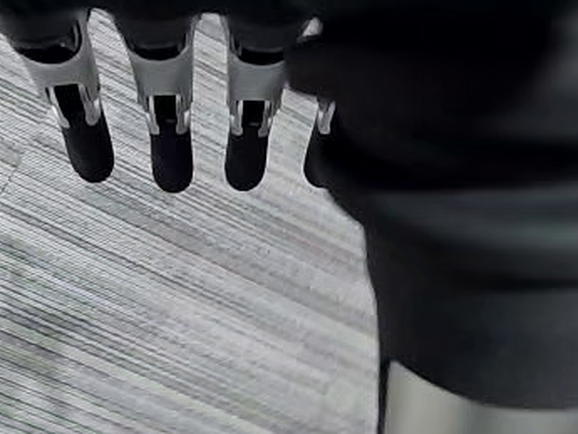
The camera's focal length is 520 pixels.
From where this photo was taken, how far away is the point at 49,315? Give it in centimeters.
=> Approximately 54 cm
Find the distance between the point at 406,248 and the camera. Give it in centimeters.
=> Approximately 7 cm
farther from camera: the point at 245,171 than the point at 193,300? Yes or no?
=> No
